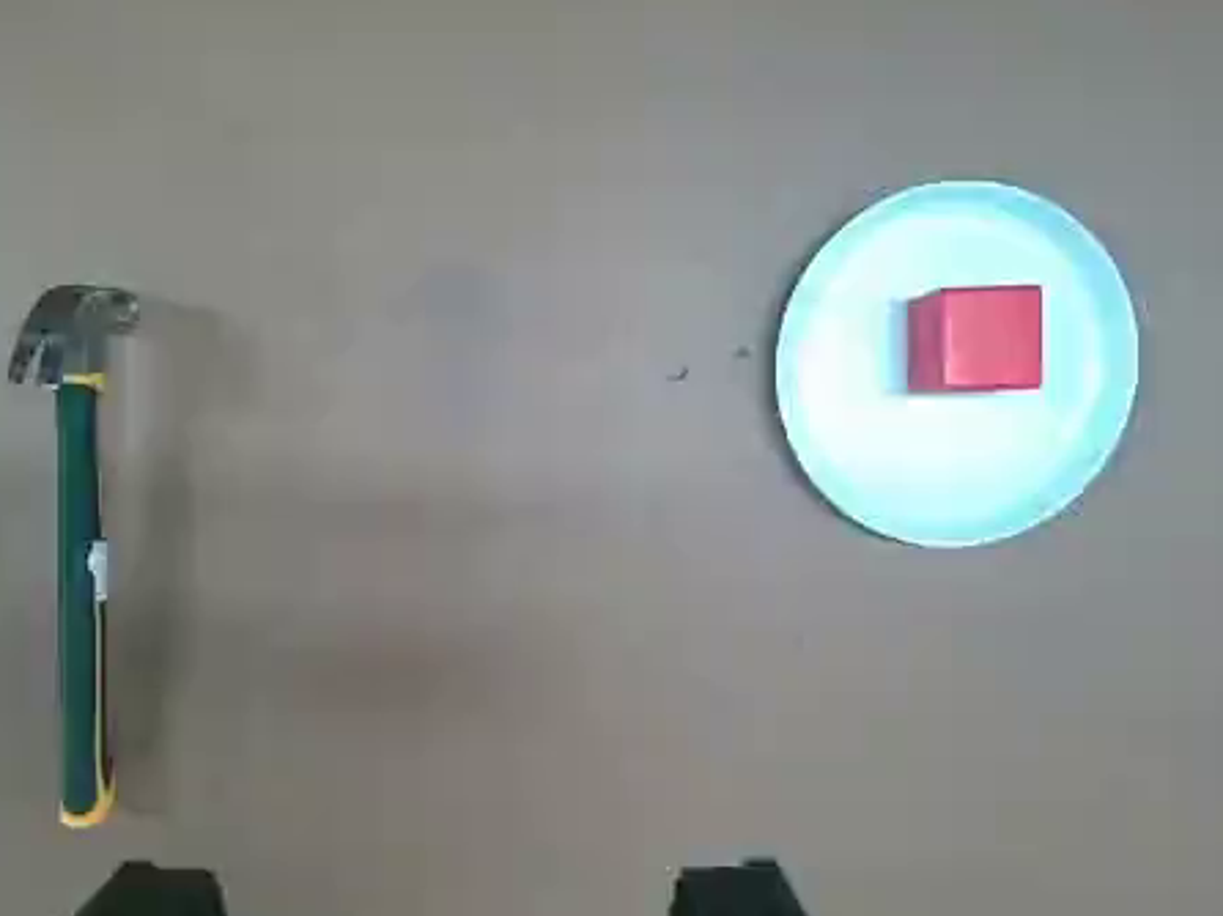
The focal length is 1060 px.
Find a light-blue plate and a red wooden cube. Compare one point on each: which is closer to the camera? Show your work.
Light-blue plate: pixel (972, 467), depth: about 55.5 cm
Red wooden cube: pixel (972, 333), depth: about 50.3 cm
Compare the depths: 50.3 < 55.5
Answer: red wooden cube
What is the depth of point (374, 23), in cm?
53.4
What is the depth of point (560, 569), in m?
0.568
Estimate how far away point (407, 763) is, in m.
0.581
